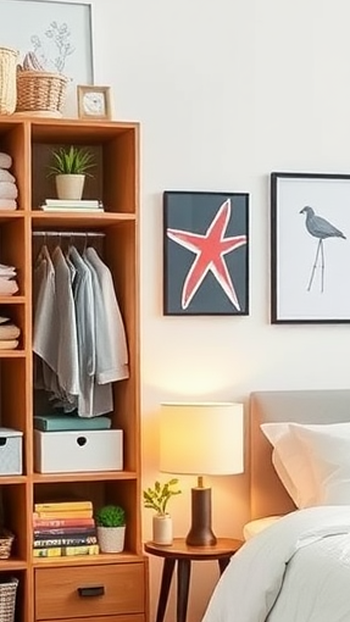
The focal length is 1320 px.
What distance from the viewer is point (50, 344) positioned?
442 cm

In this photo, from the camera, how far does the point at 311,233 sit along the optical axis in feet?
16.4

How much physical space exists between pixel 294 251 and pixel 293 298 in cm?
17

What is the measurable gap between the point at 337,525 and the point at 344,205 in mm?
1696

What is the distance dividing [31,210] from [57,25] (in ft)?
2.67

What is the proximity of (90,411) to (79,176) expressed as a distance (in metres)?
0.79

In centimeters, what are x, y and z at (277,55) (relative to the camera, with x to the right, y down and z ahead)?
(38, -95, 500)

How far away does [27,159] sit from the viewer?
4279 millimetres

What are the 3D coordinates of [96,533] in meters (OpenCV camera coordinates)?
(-0.26, 0.75, 4.46)

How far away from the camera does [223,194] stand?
4.90 meters

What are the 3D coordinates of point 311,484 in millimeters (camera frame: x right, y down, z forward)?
(466, 593, 4490)

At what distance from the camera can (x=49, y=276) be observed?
4.44 meters

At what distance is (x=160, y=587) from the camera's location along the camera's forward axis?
4.79 metres

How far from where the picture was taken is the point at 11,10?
185 inches

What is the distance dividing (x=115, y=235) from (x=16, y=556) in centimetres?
116

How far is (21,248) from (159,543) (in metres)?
1.12

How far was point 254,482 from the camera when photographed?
15.7 ft

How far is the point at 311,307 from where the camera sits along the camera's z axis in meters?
5.00
